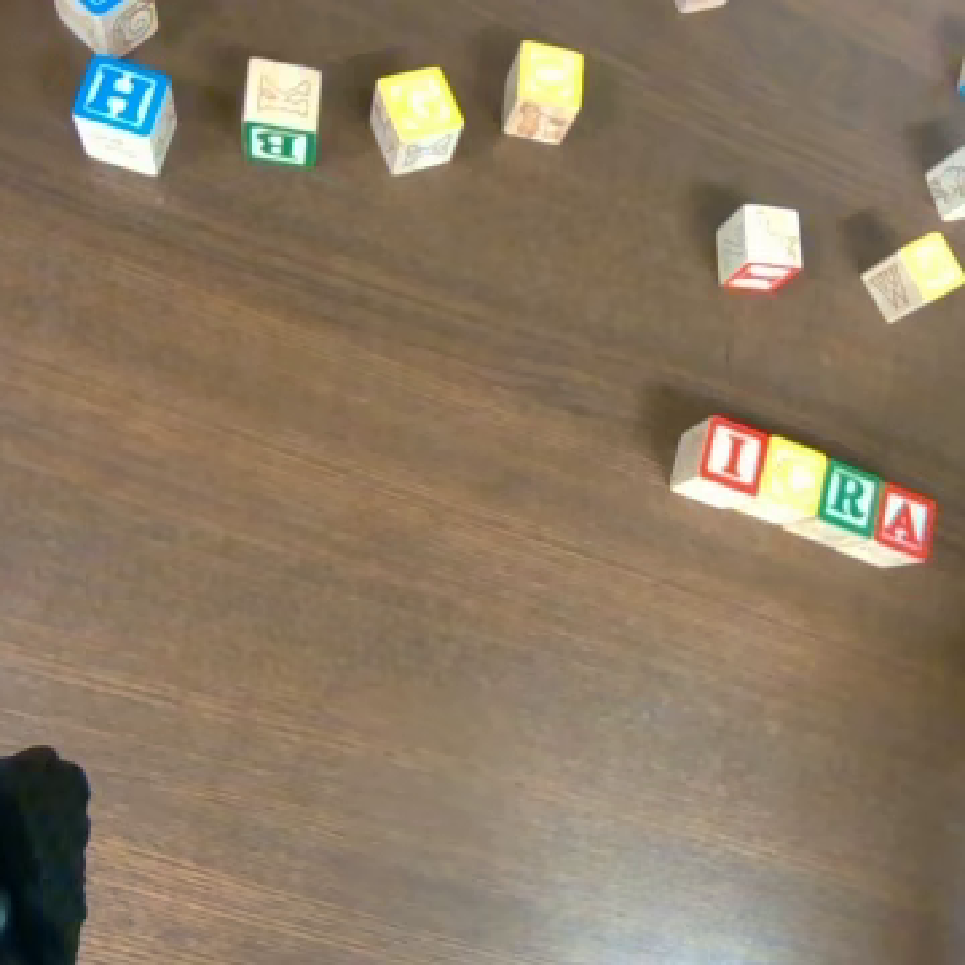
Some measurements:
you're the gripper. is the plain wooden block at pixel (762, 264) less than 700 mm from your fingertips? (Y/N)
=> Y.
